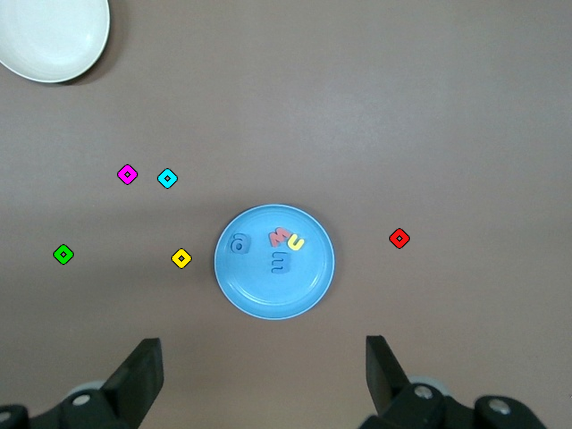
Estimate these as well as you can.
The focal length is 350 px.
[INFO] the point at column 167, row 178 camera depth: 56.9 cm
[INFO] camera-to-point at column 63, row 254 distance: 58.9 cm
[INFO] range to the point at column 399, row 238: 58.7 cm
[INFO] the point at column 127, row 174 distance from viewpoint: 56.7 cm
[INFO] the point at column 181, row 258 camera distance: 59.1 cm
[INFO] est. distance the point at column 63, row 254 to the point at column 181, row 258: 20.5 cm
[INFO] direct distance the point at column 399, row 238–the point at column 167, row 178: 40.1 cm
